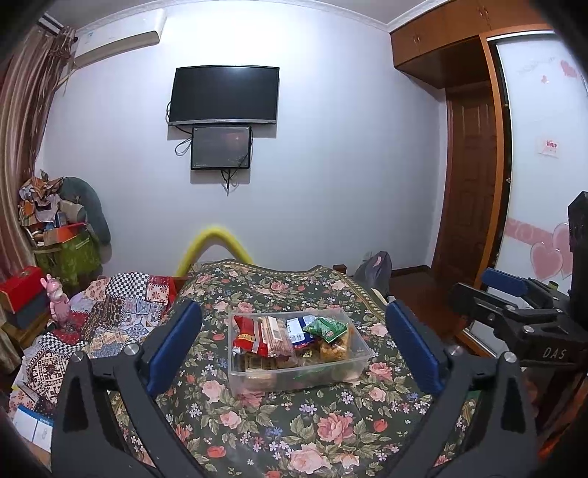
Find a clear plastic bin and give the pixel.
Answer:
(353, 362)

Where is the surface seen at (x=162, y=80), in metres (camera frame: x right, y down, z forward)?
(-0.932, -1.106, 1.099)

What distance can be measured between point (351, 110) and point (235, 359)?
69.72 inches

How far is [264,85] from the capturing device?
4.130 ft

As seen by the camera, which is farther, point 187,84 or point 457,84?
point 457,84

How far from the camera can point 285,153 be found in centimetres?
150.7

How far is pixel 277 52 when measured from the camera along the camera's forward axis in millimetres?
1251

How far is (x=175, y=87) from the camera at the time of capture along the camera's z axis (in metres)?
1.096

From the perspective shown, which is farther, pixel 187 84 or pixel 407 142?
pixel 407 142

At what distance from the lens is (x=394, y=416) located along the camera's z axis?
0.890 ft

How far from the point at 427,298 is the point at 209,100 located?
234.4 cm

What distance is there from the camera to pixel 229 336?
14.56 inches

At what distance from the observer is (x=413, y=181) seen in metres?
1.864

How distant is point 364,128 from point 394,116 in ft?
1.187

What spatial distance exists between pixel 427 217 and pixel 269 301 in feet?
6.735

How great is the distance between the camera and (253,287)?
0.726 metres

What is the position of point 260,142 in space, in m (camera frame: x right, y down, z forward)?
(-0.238, -0.648, 1.440)

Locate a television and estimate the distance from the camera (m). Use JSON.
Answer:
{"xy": [224, 96], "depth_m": 1.216}

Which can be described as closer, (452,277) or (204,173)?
(204,173)
